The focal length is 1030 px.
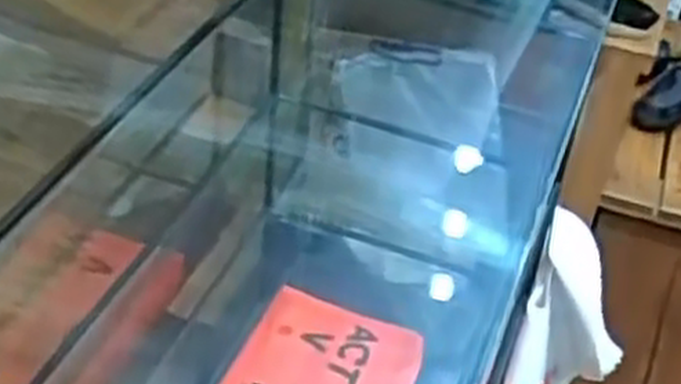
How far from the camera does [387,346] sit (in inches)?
51.66

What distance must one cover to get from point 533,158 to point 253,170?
37.9cm

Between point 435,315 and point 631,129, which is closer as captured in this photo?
point 435,315

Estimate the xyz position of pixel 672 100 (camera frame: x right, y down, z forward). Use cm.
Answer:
(55.0, -15.2, 168.7)

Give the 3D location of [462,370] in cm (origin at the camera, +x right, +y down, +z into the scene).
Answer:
(16.2, 23.7, 136.3)

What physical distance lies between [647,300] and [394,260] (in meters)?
0.57

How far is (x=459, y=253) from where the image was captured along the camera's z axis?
54.76 inches

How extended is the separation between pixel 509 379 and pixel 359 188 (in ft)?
1.06

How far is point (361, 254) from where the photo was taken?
4.573 feet

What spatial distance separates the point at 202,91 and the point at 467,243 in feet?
1.33

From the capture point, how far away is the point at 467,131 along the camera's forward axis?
136.9 cm

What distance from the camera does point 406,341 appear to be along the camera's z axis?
1.34 metres

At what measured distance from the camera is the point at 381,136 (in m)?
1.34

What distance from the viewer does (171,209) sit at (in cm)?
146.8

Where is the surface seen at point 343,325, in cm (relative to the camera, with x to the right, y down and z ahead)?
(0.4, 17.2, 133.4)

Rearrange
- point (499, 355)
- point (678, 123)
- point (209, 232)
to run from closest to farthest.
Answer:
point (499, 355) → point (209, 232) → point (678, 123)

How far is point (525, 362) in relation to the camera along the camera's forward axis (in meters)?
1.31

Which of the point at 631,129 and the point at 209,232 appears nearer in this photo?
the point at 209,232

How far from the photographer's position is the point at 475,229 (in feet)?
4.54

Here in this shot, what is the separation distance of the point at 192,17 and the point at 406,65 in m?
0.36

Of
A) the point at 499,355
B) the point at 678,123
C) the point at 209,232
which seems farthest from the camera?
the point at 678,123

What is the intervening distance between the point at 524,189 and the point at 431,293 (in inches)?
7.41
